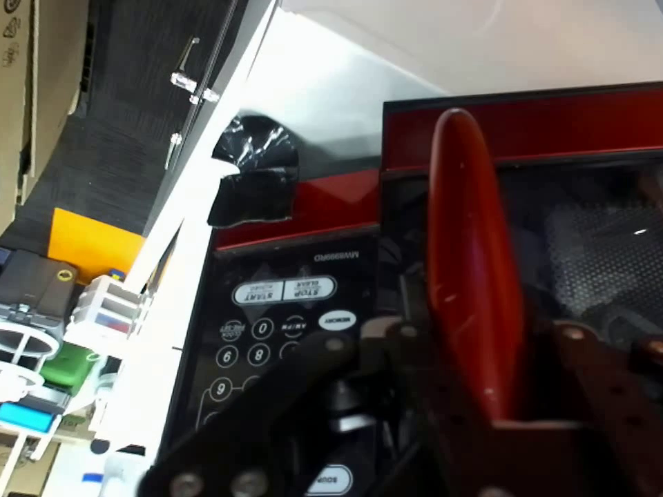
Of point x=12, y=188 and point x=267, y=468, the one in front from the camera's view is point x=267, y=468.
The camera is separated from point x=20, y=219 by 203.2 cm.
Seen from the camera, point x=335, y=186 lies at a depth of 26.5 cm.
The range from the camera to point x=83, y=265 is 221.0 cm.
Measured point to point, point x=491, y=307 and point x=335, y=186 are 13.9 cm apart.
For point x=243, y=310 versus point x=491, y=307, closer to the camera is point x=491, y=307.
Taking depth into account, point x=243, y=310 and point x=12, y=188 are 111.4 cm apart.
